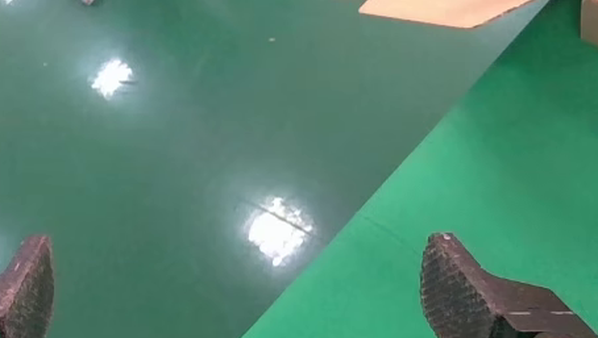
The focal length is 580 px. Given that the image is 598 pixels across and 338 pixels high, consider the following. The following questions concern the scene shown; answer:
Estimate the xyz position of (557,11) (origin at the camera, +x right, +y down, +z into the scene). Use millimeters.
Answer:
(142, -87, 358)

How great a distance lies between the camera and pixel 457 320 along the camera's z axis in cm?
14.1

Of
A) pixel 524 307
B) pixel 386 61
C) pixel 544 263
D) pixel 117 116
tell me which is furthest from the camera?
pixel 117 116

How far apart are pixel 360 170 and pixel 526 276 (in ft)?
0.382

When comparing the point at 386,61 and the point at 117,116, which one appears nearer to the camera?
the point at 386,61

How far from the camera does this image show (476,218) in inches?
13.43

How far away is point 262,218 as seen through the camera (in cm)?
40.4

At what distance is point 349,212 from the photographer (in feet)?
1.244

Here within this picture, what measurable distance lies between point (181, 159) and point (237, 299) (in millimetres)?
126

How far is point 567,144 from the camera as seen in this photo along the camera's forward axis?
336mm

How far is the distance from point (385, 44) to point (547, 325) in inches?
12.21

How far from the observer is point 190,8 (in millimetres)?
491

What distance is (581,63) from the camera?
0.345 m

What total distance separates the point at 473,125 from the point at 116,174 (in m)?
0.281

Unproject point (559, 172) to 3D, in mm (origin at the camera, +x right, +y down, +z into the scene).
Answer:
(136, 3, 333)

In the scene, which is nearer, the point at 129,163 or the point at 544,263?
the point at 544,263

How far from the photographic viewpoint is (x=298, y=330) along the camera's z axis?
0.358 m

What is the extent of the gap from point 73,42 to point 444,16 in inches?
13.77

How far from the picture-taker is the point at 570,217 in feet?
1.064

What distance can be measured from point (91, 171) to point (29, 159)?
3.40 inches

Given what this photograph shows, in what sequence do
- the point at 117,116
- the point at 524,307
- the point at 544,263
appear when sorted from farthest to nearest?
the point at 117,116 → the point at 544,263 → the point at 524,307

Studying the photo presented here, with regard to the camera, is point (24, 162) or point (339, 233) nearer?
point (339, 233)

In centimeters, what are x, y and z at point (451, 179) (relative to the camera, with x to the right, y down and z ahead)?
(8.6, 0.7, 35.3)
